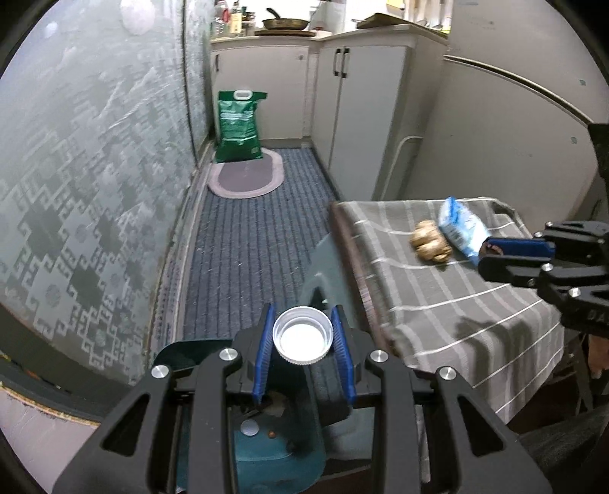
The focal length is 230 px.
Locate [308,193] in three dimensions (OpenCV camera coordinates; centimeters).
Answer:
(3.1, -26.4, 104.7)

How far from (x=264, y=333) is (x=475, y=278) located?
21.0cm

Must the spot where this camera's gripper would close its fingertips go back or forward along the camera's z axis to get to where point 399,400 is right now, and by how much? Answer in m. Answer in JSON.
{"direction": "back", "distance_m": 0.075}

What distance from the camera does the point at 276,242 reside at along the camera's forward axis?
826 mm

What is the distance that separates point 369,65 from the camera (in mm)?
527

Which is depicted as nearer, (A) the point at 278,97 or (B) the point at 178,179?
(B) the point at 178,179

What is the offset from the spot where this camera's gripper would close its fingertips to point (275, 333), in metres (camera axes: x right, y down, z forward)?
(-0.013, 0.007, -0.018)

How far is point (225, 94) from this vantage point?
102.1 cm

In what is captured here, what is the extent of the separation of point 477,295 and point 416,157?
0.478 meters

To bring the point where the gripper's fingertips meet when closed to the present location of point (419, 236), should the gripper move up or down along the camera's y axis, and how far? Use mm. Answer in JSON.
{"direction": "up", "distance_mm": 49}

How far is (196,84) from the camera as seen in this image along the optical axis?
2.845ft

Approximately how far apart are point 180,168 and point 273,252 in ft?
1.498

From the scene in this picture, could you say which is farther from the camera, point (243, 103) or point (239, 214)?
point (243, 103)

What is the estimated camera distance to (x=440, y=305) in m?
0.162

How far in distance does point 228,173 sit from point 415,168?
36.51 inches

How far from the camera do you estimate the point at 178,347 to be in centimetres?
28.4

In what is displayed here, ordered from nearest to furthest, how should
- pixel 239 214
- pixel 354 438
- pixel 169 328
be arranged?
pixel 354 438 < pixel 169 328 < pixel 239 214

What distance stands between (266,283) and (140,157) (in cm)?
50.4

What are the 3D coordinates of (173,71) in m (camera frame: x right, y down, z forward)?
(-0.415, -0.581, 0.495)

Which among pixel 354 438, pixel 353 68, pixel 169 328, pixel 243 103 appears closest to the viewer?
pixel 354 438

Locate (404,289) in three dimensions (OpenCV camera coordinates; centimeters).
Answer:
(7.7, 2.8, 16.2)

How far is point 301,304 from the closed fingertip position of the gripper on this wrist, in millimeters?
238

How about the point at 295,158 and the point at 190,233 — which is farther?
the point at 295,158

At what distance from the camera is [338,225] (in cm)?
21.0

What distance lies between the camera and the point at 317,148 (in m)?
1.245

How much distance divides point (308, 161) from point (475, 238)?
1.201 metres

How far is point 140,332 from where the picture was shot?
380mm
